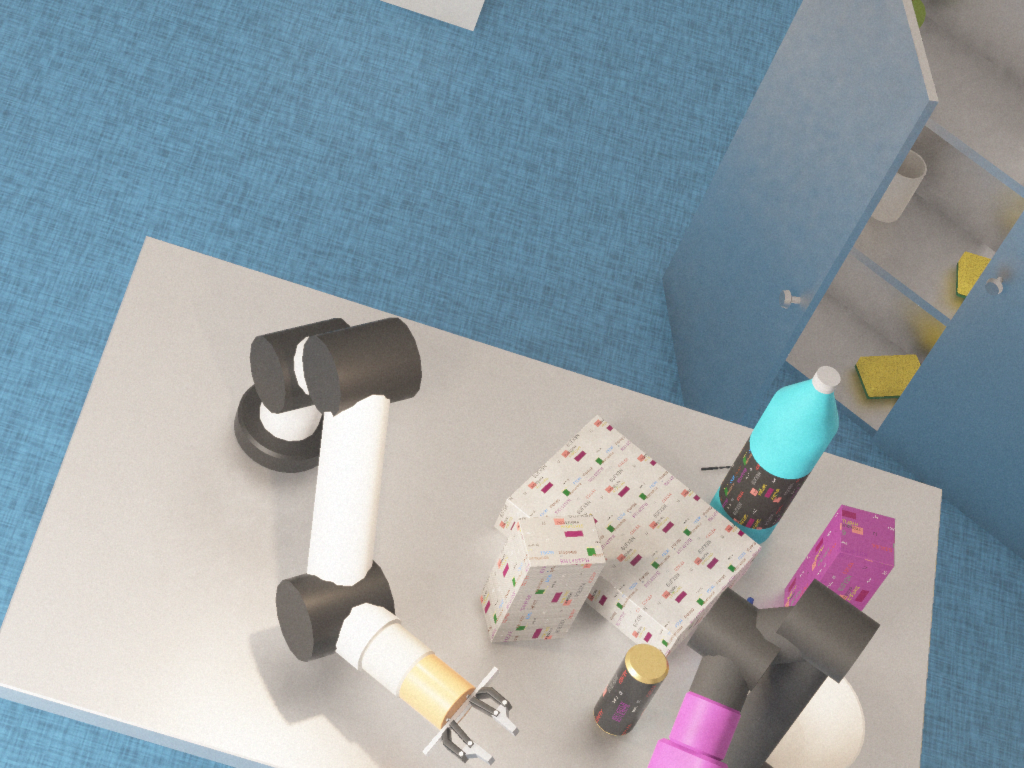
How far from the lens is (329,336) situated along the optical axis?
2.804m

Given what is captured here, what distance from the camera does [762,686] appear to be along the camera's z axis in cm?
266.1

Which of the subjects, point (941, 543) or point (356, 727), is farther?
point (941, 543)

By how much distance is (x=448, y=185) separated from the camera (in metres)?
4.297

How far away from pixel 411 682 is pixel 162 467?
0.461 metres

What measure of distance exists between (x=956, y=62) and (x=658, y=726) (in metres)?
1.368

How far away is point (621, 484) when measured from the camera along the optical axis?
310.1 centimetres

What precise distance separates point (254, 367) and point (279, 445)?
10.9cm

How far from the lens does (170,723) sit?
9.200 feet

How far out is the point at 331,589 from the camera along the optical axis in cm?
279.4

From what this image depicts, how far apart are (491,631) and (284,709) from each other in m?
0.280

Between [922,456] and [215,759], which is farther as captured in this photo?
[922,456]

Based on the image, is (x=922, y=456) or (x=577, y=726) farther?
(x=922, y=456)

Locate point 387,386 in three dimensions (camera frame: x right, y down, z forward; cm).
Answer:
(-14.1, 0.3, 281.3)

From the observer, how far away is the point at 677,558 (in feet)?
10.028

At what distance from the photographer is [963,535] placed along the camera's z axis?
4.142 m

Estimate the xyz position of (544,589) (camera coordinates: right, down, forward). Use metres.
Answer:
(0.038, 0.241, 2.904)
